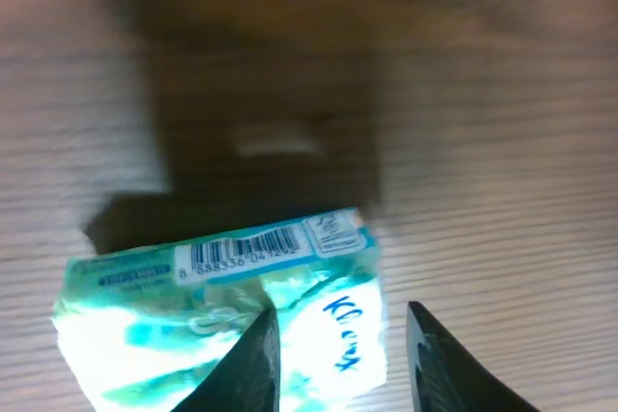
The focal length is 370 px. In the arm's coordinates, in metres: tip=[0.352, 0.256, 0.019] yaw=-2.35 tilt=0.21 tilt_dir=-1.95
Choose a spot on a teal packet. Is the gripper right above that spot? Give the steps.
Teal packet: pixel (160, 303)
Where the gripper would land: (332, 336)
Error right in the image ≈ -0.040 m
Error up in the image ≈ 0.016 m
Image right, in the arm's axes = (cos(yaw), sin(yaw)) = (cos(-2.35), sin(-2.35)) = (-0.703, -0.711)
Image up, in the arm's axes = (-sin(yaw), cos(yaw)) = (0.711, -0.703)
Move = error right × image right + error up × image up = -0.040 × (-0.703, -0.711) + 0.016 × (0.711, -0.703) = (0.039, 0.017) m
New position = tip + move = (0.352, 0.256) + (0.039, 0.017) = (0.391, 0.273) m
Length of the move = √(0.039² + 0.017²) = 0.043 m
Lined up (within 0.02 m)? 0.043 ≥ 0.02, so no
